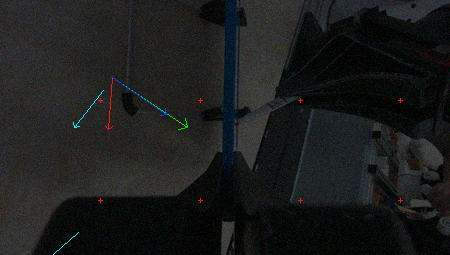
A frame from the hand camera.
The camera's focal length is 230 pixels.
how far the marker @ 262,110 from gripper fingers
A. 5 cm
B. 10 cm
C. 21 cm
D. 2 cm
B.
